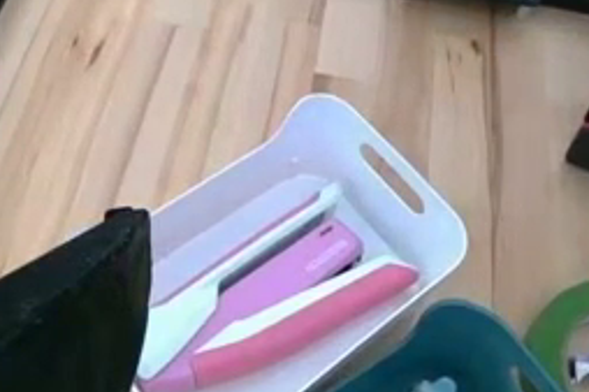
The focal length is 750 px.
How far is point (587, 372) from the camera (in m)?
0.45
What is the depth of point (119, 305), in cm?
9.1
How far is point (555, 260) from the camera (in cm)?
51.5
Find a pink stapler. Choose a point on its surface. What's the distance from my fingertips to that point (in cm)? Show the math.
Where the fingertips would meet: at (393, 250), depth ≈ 11.0 cm
Pink stapler: at (309, 288), depth ≈ 44.5 cm
Forward = object depth - fingertip depth = 44.5 - 11.0 = 33.5 cm
Right of the fingertips ≈ -1.9 cm
Down from the fingertips ≈ 8.2 cm
Distance = sqrt(forward^2 + right^2 + down^2) = sqrt(33.5^2 + (-1.9)^2 + 8.2^2) = 34.5 cm
